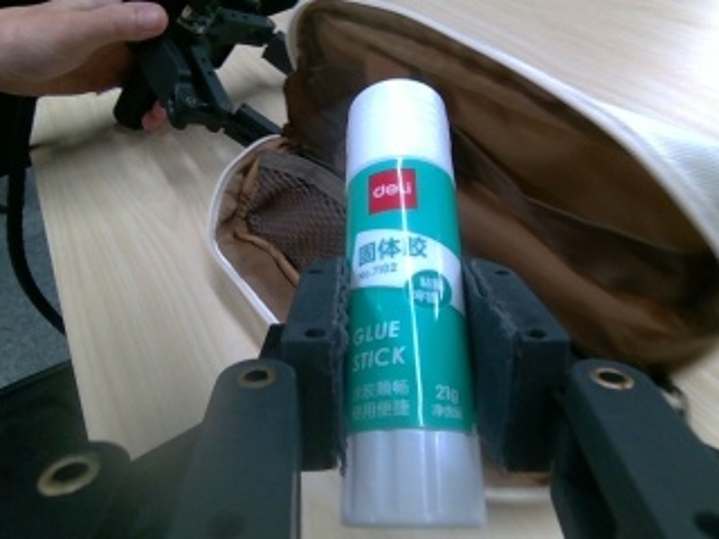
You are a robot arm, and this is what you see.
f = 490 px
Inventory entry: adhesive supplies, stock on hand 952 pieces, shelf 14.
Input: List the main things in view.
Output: glue stick, gripper jaws, open pouch, table, hand, black device
Input: Distance from camera: which is greater, the case near (580,192) or the glue stick near (405,302)?
Output: It's the case.
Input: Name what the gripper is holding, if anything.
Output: a glue stick
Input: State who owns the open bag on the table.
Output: I can't tell from the photo who owns the bag.
Input: From the camera, how far is the point at (192,416)? Use millimeters.
Output: I'd estimate 214 mm.
Input: Can you tell how far the point at (277,84) is from the camera? Use millimeters.
Output: It's 395 mm away.
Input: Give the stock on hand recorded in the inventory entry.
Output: 952 pieces
